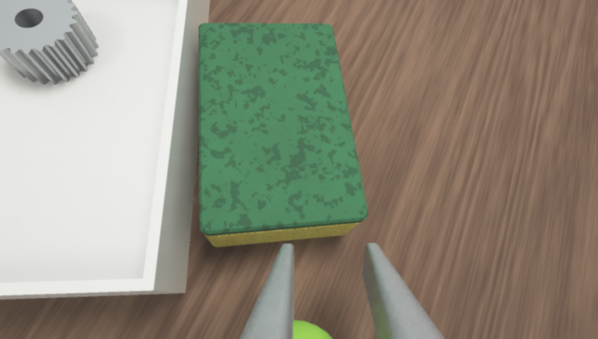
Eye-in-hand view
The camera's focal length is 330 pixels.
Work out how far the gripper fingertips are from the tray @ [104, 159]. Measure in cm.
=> 11.6 cm.
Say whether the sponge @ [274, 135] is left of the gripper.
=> Yes.
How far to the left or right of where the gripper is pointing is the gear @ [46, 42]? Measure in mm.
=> Left by 125 mm.
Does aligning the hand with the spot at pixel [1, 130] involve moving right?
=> No.
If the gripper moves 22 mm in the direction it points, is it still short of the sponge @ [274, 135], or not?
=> Yes.
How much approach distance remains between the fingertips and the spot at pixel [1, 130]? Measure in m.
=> 0.058 m.
